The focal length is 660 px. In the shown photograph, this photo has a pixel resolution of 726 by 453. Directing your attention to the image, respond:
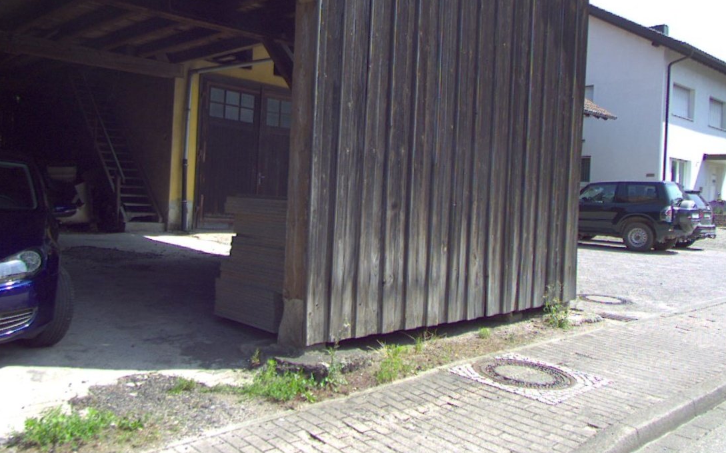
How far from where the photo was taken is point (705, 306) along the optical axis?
9.39 metres

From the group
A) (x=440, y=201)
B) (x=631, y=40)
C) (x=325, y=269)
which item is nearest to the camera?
(x=325, y=269)

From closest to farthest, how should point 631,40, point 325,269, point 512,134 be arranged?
point 325,269 < point 512,134 < point 631,40

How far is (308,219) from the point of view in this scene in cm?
499

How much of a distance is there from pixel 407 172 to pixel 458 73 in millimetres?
1120

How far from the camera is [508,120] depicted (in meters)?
6.83

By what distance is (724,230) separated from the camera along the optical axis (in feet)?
79.9

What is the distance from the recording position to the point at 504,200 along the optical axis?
6.81 metres

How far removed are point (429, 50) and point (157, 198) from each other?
33.0ft

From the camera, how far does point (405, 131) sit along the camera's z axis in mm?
5672

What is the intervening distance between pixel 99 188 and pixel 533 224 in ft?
37.2

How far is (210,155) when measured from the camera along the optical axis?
14.7m

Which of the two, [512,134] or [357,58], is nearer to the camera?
[357,58]

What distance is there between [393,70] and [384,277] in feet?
5.43

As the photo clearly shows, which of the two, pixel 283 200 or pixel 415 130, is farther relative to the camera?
pixel 415 130

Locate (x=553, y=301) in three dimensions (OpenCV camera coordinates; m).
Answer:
(2.05, 0.78, 7.61)

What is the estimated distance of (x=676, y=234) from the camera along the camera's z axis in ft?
61.6

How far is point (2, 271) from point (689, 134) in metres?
29.0

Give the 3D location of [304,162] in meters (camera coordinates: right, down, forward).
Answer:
(-0.45, -0.47, 5.02)

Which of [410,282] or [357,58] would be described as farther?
[410,282]

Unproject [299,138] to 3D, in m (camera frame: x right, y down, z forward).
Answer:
(-0.49, -0.65, 5.06)

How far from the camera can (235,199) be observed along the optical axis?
5885 mm

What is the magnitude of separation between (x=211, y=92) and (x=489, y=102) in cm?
957
